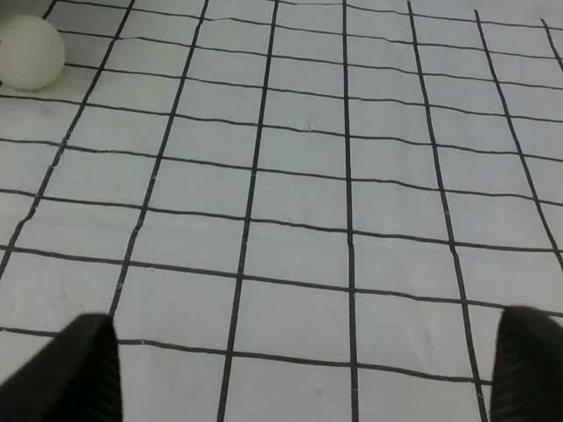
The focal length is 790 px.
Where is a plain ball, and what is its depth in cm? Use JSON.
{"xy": [27, 45], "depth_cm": 41.0}
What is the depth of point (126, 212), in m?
0.358
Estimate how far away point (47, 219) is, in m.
0.349
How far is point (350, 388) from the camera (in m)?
0.293
